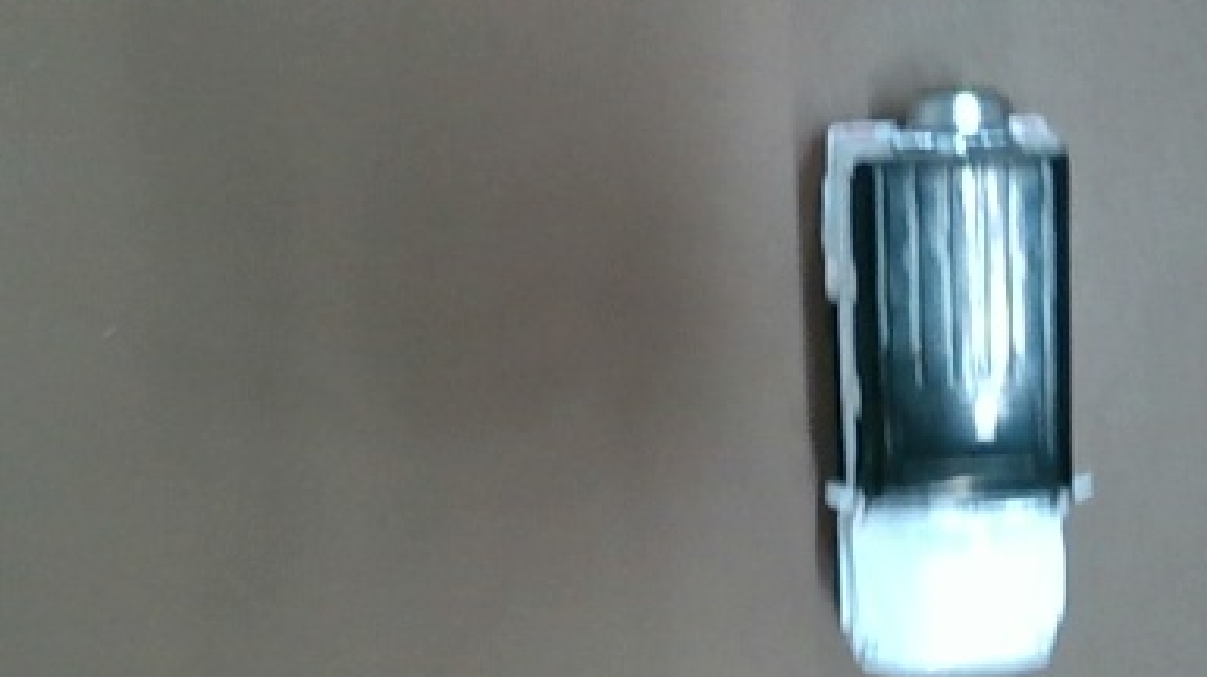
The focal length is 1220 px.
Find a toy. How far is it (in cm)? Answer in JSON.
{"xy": [957, 418], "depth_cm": 24.8}
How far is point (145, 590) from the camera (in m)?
0.296
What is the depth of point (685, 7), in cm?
27.9
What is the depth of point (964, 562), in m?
0.257
